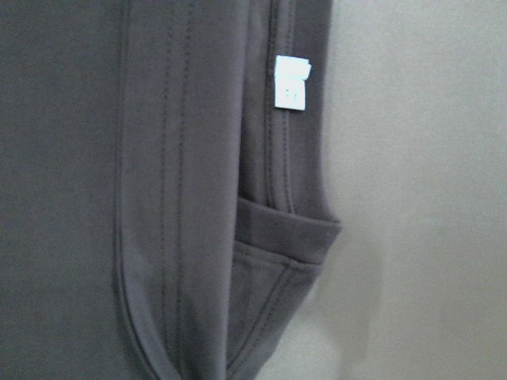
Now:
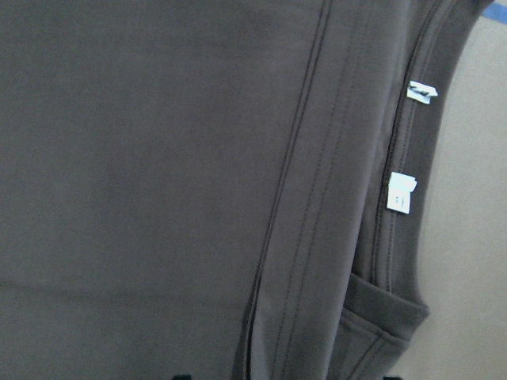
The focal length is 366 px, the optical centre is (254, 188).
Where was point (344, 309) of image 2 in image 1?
[239, 244]
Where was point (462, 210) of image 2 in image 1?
[371, 93]
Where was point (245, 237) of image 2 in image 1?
[88, 181]
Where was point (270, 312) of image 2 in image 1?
[145, 267]
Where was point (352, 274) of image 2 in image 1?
[241, 200]
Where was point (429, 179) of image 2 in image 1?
[327, 59]
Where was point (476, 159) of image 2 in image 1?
[385, 21]
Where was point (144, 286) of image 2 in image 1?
out of view
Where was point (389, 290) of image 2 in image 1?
[291, 211]
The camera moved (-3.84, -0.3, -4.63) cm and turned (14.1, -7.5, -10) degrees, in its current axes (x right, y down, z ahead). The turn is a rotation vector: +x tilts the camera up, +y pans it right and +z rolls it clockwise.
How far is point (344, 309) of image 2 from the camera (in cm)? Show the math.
In image 1: (239, 244)
Lens distortion: small
Without the rotation = (239, 244) rotated by (-14.1, 7.5, 10) degrees = (269, 342)
Parallax in x = 269 - 344 = -75 px
Pixels from centre = 269 - 254 = 15 px
Depth = (focal length * move right - pixels from centre * move ahead) / parallax = (366 * (-3.84) - 15 * (-4.63)) / (-75) = (-1405.44 - (-69.45)) / (-75) = -1335.99 / (-75) = 17.8 cm
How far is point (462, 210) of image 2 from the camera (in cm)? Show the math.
In image 1: (371, 93)
Lens distortion: small
Without the rotation = (371, 93) rotated by (-14.1, 7.5, 10) degrees = (430, 209)
Parallax in x = 430 - 462 = -32 px
Pixels from centre = 430 - 254 = 176 px
Depth = (focal length * move right - pixels from centre * move ahead) / parallax = (366 * (-3.84) - 176 * (-4.63)) / (-32) = (-1405.44 - (-814.88)) / (-32) = -590.56 / (-32) = 18.5 cm
